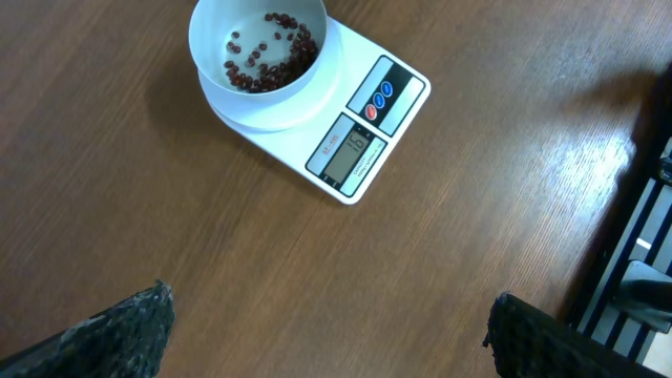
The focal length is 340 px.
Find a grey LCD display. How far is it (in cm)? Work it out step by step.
Pixel: (353, 147)
Opposite edges: (332, 177), (360, 136)
Size in pixels = √((360 - 332)² + (177 - 136)²) = 50 px
True size ≈ 5.0 cm
Distance = focal length · true size / size in pixels = 340 · 5.0 / 50 = 34.0 cm
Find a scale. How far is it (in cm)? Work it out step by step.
Pixel: (339, 124)
Opposite edges: (269, 152), (350, 30)
Size in pixels = √((350 - 269)² + (152 - 30)²) = 146 px
True size ≈ 15.2 cm
Distance = focal length · true size / size in pixels = 340 · 15.2 / 146 = 35.4 cm
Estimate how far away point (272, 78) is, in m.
0.325
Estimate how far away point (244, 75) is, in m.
0.326
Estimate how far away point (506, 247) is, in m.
0.332
